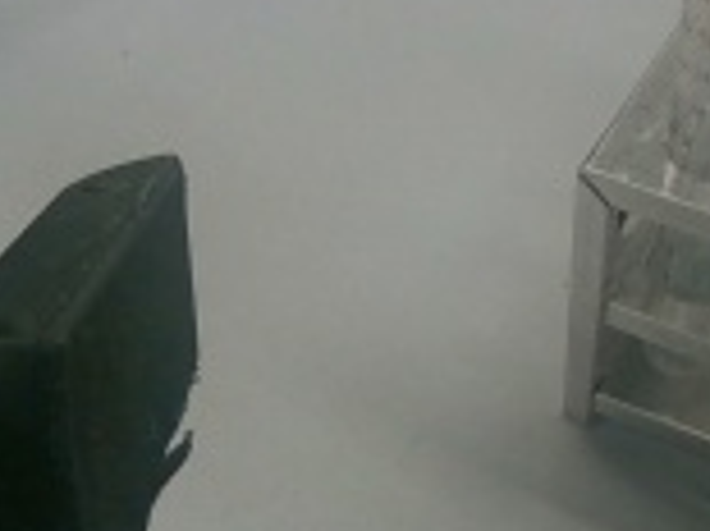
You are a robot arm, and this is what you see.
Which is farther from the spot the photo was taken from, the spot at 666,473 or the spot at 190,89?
My answer is the spot at 190,89.
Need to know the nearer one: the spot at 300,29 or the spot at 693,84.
The spot at 693,84 is closer to the camera.
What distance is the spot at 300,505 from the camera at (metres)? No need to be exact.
Maybe 0.20 m.
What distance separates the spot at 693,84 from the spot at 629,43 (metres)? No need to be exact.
About 0.15 m, straight-line.
